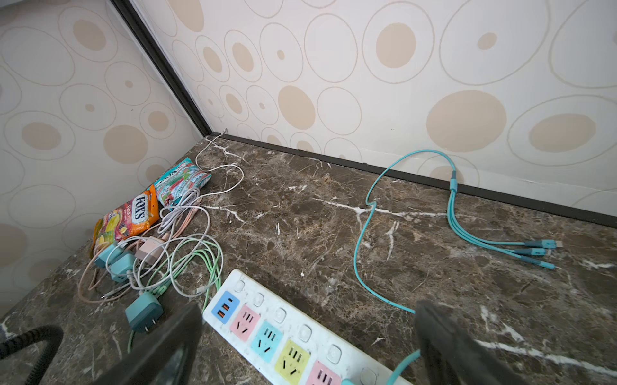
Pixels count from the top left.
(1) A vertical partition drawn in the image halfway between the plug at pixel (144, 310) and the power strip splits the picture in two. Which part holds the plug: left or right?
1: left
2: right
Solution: 1
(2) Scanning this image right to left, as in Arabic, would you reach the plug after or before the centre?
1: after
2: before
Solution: 1
